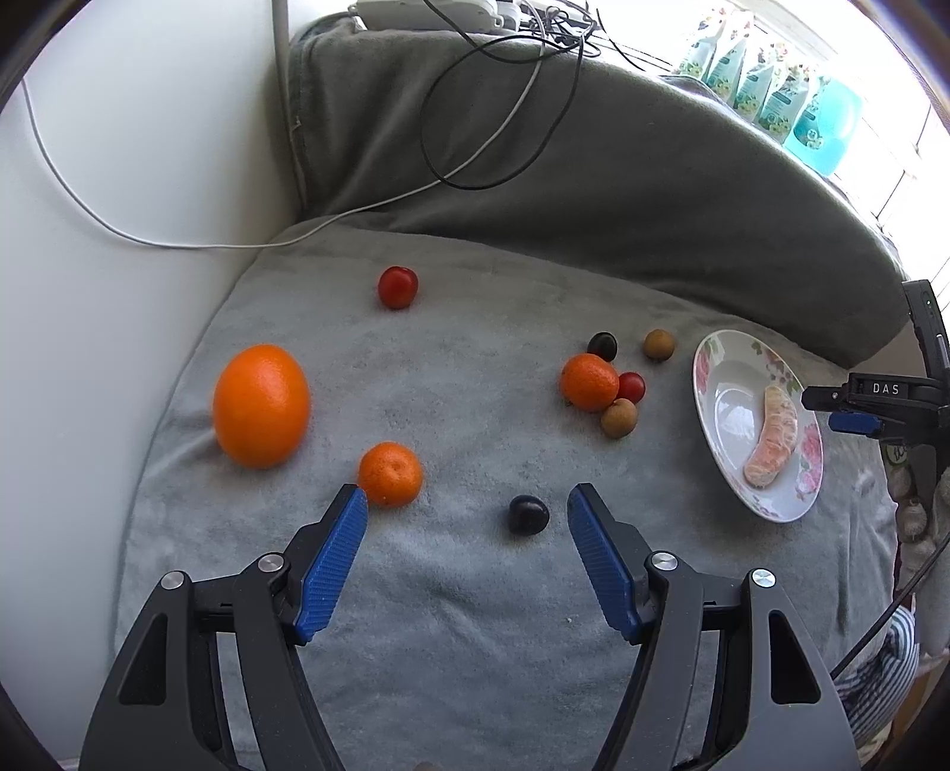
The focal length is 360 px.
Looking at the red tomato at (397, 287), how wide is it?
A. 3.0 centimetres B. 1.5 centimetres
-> A. 3.0 centimetres
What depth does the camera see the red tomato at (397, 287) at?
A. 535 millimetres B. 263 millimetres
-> B. 263 millimetres
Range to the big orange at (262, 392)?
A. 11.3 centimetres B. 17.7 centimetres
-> B. 17.7 centimetres
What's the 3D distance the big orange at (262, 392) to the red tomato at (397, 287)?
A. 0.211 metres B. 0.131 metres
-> B. 0.131 metres
